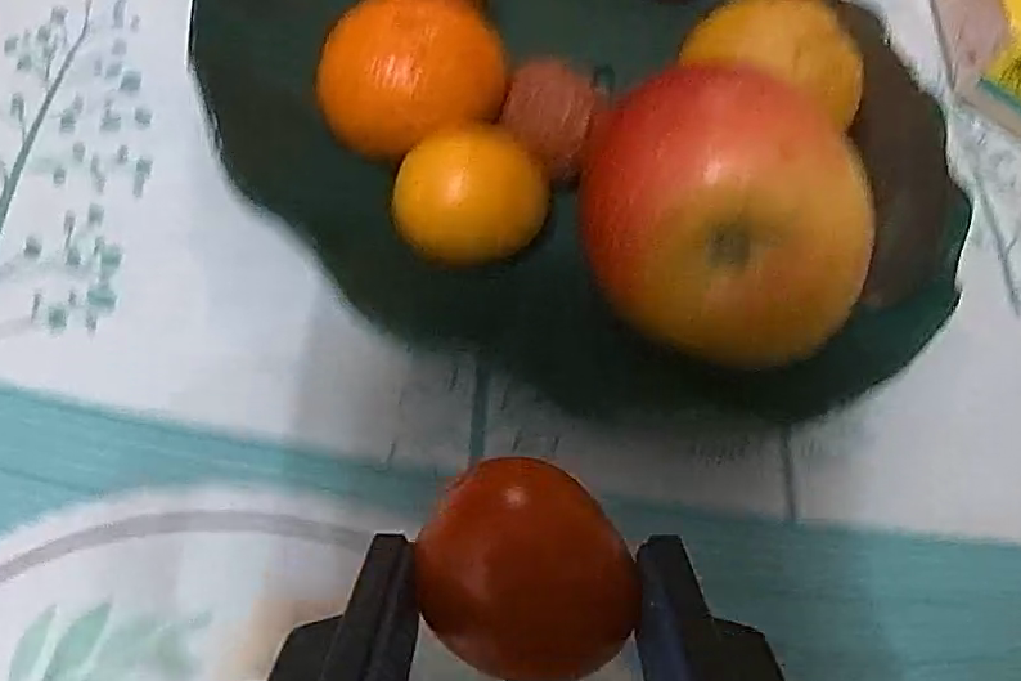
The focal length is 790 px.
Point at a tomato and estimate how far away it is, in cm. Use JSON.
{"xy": [525, 573], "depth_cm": 10.8}
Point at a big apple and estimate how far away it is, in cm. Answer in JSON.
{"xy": [727, 210], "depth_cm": 15.4}
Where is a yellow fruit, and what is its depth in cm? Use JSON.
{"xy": [776, 43], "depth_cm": 19.0}
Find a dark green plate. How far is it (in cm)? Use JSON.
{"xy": [260, 54], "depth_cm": 18.7}
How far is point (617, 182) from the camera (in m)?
0.16
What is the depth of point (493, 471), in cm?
11.7
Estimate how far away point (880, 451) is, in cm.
20.4
